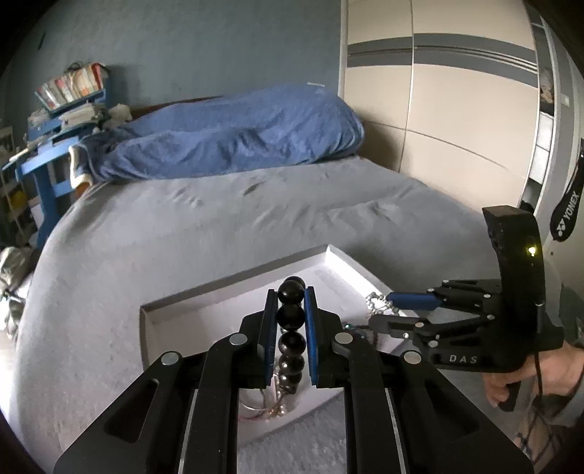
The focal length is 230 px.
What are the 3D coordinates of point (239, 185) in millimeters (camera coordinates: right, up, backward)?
(-165, 176, -682)

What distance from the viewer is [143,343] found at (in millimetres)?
187

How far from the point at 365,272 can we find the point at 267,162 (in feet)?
2.44

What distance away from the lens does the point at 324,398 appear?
0.18 m

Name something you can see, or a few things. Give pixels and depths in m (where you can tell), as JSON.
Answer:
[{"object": "wardrobe", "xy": [456, 109], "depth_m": 0.865}, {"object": "black bead bracelet", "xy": [290, 317]}, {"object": "grey bedspread", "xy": [219, 218], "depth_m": 0.493}, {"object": "box", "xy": [236, 278], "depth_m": 0.286}, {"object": "rumpled blue duvet", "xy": [236, 134], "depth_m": 0.873}]

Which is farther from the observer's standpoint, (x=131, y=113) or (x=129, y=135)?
(x=131, y=113)

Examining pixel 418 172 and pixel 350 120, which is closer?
pixel 350 120

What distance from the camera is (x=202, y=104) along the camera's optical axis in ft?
3.10

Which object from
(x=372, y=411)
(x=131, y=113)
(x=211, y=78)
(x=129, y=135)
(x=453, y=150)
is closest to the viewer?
(x=372, y=411)

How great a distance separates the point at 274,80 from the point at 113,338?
1903mm

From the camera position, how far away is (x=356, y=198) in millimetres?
621

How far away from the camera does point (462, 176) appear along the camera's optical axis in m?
0.99

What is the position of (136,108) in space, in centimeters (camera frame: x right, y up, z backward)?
(-111.7, 94.7, -111.2)

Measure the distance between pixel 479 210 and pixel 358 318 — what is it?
1.20 meters

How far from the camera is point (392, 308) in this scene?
0.21m

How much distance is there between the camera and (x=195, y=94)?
128.5 centimetres

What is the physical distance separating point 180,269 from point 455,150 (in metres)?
1.42

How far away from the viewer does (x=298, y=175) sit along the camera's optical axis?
77.6 cm
